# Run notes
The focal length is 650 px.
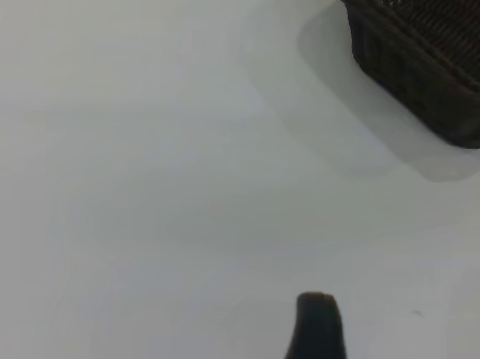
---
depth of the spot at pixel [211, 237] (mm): 498
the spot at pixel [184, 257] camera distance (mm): 491
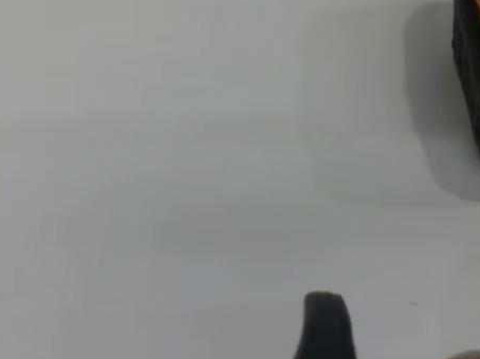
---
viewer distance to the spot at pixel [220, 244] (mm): 495
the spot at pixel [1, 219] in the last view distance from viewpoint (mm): 509
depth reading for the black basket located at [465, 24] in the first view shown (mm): 575
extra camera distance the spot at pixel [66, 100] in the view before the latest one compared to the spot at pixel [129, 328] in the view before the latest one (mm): 88
